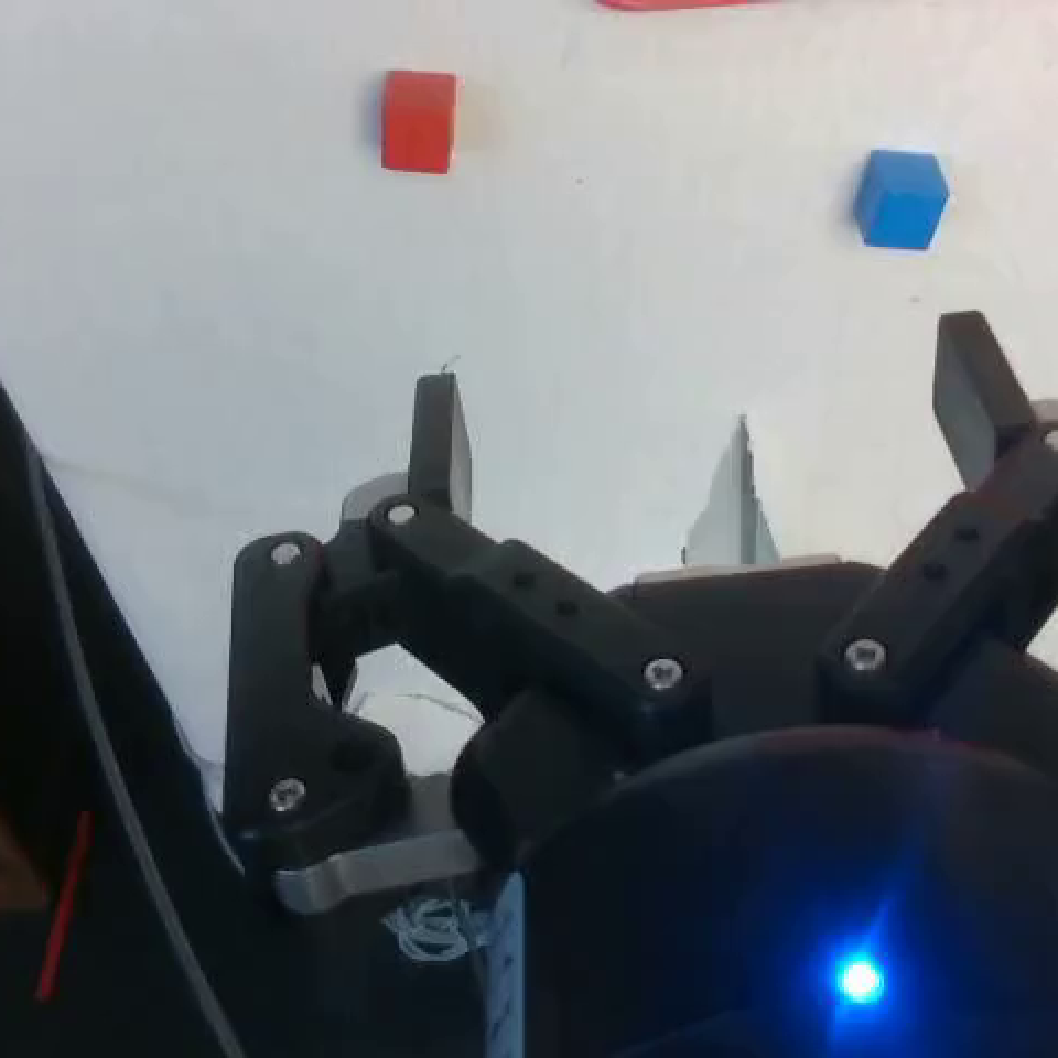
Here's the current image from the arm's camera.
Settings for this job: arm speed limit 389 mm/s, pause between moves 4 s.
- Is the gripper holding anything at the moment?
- No, it's empty
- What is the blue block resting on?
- The blue block is on the white surface.
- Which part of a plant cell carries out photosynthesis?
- The chloroplast
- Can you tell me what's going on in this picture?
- An open black robot gripper with a glowing blue light is over a white surface that has a red block and a blue block on it.
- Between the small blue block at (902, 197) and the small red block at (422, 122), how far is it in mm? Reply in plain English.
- About 204 millimeters apart.
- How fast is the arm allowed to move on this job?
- 389 mm/s
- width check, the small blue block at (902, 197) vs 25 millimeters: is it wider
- Yes
